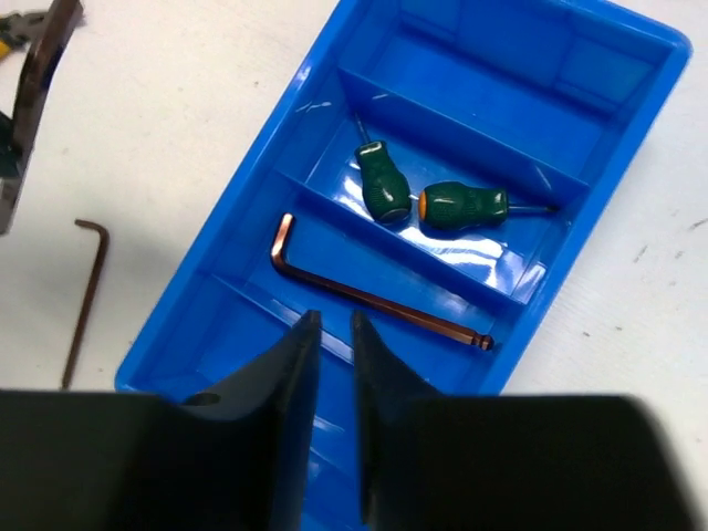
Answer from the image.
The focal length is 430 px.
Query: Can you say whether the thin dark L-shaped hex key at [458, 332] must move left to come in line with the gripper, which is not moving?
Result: yep
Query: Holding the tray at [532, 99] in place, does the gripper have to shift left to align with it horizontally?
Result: nope
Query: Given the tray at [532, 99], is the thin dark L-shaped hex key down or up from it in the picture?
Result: down
